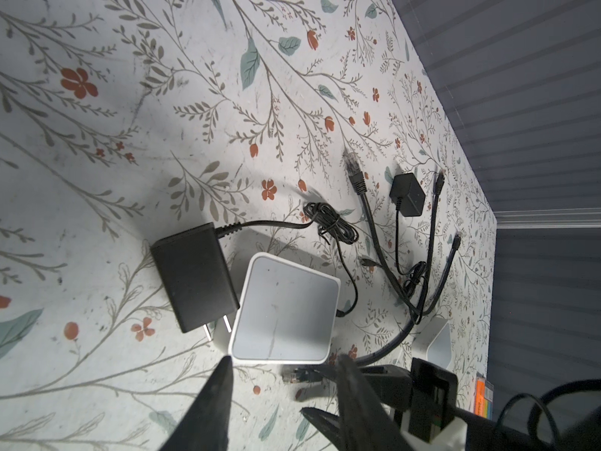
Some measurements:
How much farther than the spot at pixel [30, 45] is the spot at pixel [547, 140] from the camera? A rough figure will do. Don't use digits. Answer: Eighteen inches
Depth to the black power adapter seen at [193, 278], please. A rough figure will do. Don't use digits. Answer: Five inches
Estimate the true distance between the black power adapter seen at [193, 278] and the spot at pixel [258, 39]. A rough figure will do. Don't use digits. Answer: Seven inches
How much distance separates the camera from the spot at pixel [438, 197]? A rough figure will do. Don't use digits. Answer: Eighteen inches
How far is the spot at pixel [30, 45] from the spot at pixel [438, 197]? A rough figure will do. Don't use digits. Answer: Twenty inches
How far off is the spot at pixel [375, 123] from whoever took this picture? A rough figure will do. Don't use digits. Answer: Thirteen inches
